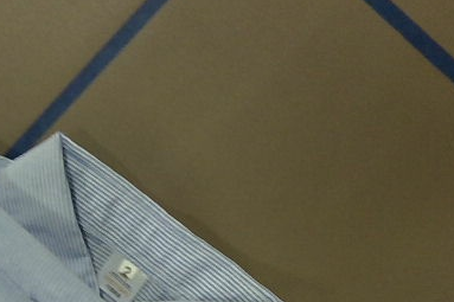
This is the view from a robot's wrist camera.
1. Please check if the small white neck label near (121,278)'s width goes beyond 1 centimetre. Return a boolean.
True
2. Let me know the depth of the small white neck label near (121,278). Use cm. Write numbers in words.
Thirty-two centimetres
